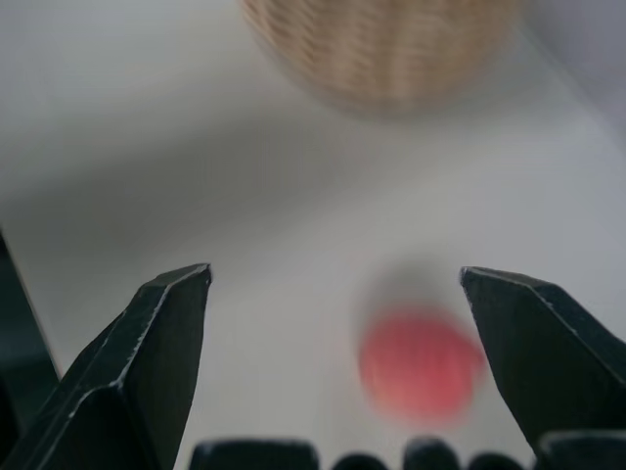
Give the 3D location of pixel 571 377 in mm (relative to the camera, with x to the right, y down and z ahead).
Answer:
(45, 24, 65)

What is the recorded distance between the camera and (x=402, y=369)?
7.61 inches

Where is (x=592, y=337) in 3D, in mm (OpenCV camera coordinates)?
(48, 17, 64)

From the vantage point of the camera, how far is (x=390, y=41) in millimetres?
219

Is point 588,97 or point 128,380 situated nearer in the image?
point 128,380

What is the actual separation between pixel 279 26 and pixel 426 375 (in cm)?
22.9

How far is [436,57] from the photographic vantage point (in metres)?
0.235

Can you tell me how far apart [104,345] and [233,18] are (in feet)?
0.885

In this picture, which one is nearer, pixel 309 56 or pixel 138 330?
pixel 138 330

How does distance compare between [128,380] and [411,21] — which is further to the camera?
[411,21]

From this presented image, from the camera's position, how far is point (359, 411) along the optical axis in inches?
7.97

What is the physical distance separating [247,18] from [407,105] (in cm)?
12.7

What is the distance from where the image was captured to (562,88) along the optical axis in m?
0.288

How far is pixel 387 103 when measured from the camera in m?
0.264

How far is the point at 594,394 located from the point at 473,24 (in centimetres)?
22.3

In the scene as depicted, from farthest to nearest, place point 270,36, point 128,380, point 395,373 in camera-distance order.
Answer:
point 270,36, point 395,373, point 128,380

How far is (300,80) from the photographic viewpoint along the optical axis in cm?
26.2

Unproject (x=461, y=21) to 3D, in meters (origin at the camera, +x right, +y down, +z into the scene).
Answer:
(0.086, -0.120, 0.215)

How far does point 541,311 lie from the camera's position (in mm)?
73

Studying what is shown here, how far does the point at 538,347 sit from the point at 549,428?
0.57 inches

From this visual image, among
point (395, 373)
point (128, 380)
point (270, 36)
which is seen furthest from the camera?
point (270, 36)

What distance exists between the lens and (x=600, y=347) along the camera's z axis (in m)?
0.062

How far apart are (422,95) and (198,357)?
23.9 centimetres
